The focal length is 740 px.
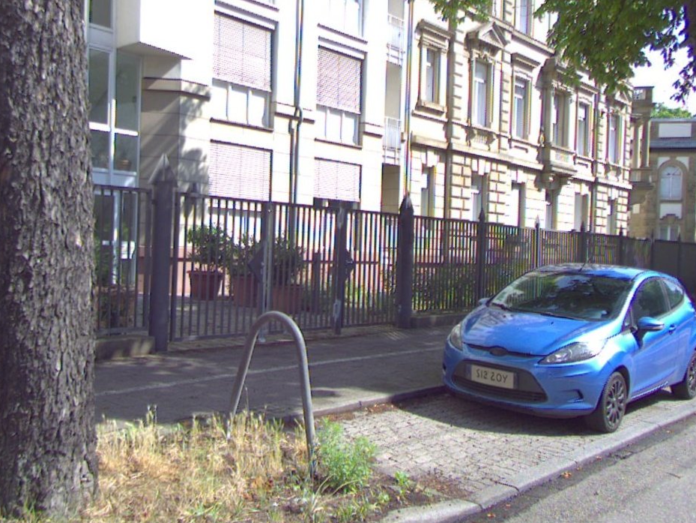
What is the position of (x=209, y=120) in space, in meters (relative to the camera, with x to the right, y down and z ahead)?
(-3.27, -3.17, 17.18)

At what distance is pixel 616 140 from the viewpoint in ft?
123

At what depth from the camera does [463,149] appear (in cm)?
2594

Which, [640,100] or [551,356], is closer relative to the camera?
[551,356]

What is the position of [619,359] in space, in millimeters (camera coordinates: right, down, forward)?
(2417, 849, 7139)

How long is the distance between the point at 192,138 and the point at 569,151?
20.0 m

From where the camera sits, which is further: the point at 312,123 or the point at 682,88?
the point at 312,123

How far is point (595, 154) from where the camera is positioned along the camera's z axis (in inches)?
1386

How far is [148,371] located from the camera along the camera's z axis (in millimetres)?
7766

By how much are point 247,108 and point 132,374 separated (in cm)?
1195

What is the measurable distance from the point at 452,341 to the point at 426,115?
57.7 ft

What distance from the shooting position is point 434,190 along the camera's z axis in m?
25.1

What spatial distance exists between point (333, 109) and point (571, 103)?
15.0 m

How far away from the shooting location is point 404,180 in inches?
923

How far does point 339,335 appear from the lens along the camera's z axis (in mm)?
11716

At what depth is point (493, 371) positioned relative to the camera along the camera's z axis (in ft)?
23.6

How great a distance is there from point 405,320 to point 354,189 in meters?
8.97

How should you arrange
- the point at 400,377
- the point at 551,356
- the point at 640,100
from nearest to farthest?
the point at 551,356 < the point at 400,377 < the point at 640,100

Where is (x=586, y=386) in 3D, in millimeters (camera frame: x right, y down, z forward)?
(2074, 1059, 6939)

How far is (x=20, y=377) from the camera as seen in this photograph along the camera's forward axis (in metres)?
7.02

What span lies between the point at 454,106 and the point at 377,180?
4.80 metres

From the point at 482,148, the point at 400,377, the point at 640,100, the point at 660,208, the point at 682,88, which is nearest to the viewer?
the point at 400,377

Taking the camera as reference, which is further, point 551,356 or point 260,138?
point 260,138
